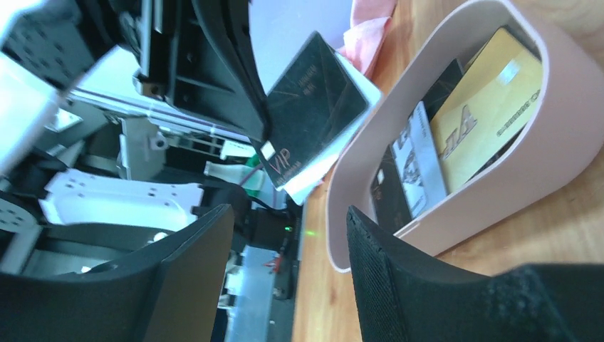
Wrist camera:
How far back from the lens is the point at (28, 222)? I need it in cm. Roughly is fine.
It's 40 cm away.
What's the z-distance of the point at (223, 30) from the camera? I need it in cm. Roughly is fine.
It's 20 cm away.
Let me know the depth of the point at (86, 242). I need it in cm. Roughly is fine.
It's about 334 cm away.
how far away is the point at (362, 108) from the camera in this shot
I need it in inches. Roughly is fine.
Its depth is about 6 in.
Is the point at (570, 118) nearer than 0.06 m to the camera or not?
No.
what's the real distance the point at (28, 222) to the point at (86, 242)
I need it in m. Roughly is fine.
The distance is about 3.62 m.
